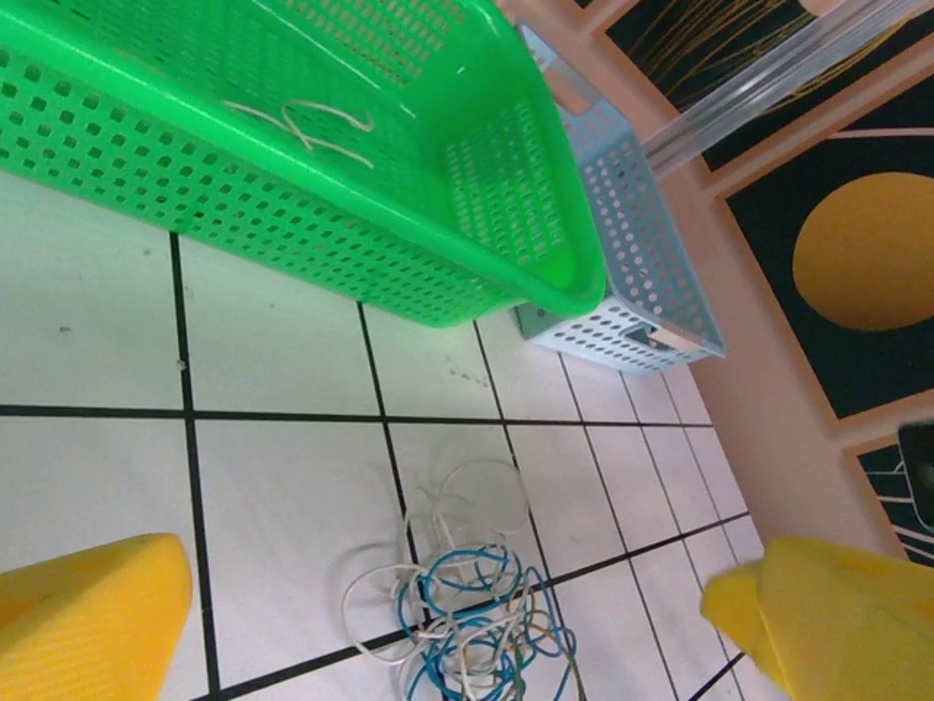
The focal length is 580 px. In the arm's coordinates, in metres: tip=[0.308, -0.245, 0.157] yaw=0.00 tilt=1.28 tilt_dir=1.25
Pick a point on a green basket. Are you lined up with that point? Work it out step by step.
Green basket: pixel (291, 162)
Where the gripper would land if lowered straight down: (122, 678)
Offset right in the picture ≈ -0.033 m, after correcting for the viewing angle (in raw pixels, the point is right of the landing spot)
Offset up in the picture ≈ 0.129 m
Picture right, in the arm's axes = (cos(yaw), sin(yaw)) = (cos(0.00), sin(0.00)) = (1.000, 0.000)
Picture up, in the arm's axes = (-sin(yaw), cos(yaw)) = (0.000, 1.000)
Move = offset right × picture right + offset up × picture up = -0.033 × (1.000, 0.000) + 0.129 × (0.000, 1.000) = (-0.033, 0.129) m
Target = tip + move = (0.308, -0.245) + (-0.033, 0.129) = (0.275, -0.116) m
Distance to move = √((-0.033)² + 0.129²) = 0.133 m
Lined up (within 0.02 m)? 0.133 ≥ 0.02, so no
